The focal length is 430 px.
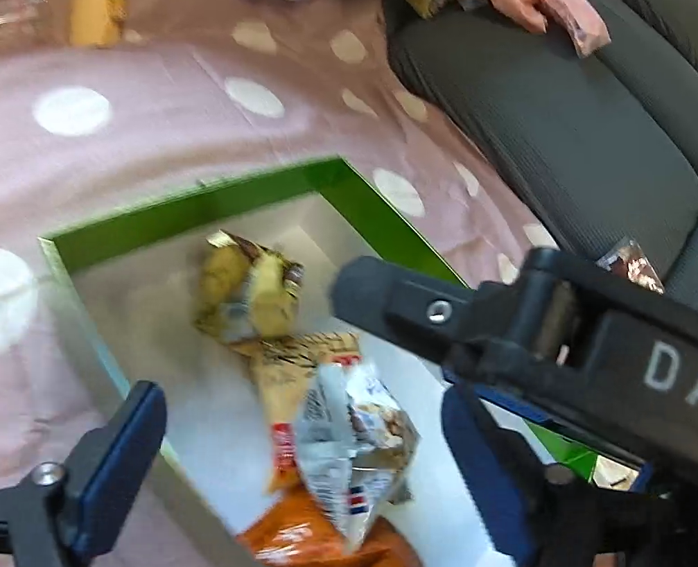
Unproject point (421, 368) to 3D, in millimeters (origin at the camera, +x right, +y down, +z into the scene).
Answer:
(52, 61, 299)

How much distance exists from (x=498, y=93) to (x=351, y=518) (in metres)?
0.706

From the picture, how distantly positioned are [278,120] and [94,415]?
0.336m

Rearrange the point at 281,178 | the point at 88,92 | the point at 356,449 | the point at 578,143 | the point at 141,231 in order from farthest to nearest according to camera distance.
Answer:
the point at 578,143 → the point at 88,92 → the point at 281,178 → the point at 141,231 → the point at 356,449

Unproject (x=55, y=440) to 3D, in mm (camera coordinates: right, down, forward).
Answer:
(-134, 75, 153)

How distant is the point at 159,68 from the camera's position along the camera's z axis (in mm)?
363

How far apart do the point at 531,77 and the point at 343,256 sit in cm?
57.9

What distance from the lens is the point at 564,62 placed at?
628 mm

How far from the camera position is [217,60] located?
432 mm

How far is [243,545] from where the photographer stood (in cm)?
11.0

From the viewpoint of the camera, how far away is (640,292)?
5.7 centimetres

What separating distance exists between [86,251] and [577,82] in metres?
0.786

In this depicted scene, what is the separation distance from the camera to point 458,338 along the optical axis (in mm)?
86

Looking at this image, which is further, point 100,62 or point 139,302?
point 100,62

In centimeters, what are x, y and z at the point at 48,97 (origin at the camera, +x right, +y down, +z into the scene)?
(-24.9, -15.8, 26.7)

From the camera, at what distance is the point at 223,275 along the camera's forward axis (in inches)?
8.42

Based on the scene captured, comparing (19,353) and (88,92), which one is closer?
(19,353)

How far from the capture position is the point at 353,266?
11.5 centimetres

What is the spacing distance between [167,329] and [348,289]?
148mm

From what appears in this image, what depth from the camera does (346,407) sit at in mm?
162

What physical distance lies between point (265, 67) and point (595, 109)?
56.9 cm

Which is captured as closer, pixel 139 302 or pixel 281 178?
pixel 139 302

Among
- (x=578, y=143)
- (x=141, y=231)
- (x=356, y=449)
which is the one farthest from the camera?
(x=578, y=143)
